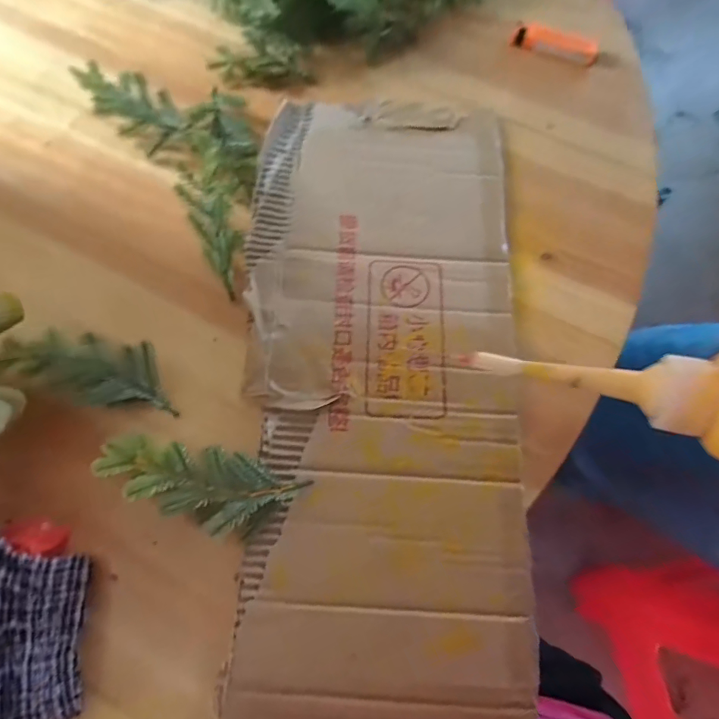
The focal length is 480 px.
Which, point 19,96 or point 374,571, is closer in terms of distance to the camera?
point 374,571

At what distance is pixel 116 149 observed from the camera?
404mm

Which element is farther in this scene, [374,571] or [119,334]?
[119,334]

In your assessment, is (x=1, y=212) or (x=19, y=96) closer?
(x=1, y=212)

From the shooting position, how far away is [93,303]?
1.130 feet

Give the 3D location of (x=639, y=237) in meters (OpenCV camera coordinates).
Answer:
(0.221, -0.096, 0.377)

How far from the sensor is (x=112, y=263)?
0.362 meters

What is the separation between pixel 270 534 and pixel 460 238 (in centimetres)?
25.1

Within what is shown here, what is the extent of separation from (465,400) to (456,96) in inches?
11.51

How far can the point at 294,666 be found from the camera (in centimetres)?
26.5

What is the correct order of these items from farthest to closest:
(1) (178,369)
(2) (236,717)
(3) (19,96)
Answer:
(3) (19,96), (1) (178,369), (2) (236,717)

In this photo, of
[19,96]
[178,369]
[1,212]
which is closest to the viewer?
[178,369]

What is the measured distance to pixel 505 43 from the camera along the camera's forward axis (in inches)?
18.31

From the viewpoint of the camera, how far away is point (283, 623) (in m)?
0.273

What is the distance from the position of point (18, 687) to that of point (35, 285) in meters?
0.248

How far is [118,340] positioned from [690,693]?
112.5 cm

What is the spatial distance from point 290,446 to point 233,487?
0.043m

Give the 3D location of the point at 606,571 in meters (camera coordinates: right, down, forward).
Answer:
(0.403, 0.346, 0.780)

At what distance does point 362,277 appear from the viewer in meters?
0.356

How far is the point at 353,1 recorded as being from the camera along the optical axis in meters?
0.416

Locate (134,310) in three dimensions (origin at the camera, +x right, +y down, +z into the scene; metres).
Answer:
(-0.163, -0.036, 0.348)

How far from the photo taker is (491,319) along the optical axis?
0.342 metres

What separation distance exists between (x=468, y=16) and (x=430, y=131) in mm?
166
